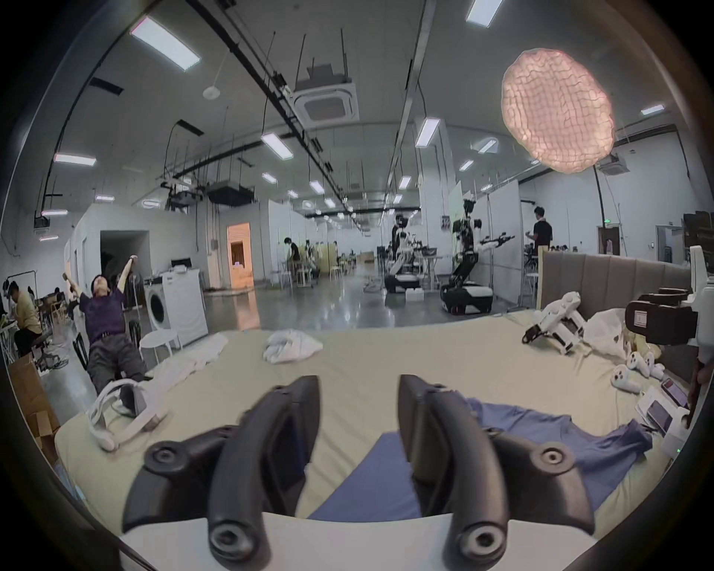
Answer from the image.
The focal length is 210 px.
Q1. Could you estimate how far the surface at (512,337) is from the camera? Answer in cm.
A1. 73.4 cm.

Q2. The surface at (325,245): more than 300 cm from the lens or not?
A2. Yes.

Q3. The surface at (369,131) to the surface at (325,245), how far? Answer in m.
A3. 4.052 m.

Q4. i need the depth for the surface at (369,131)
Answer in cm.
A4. 539.5 cm.

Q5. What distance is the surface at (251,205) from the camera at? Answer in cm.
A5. 641.4 cm.

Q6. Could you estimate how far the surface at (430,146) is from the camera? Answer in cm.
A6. 524.3 cm.

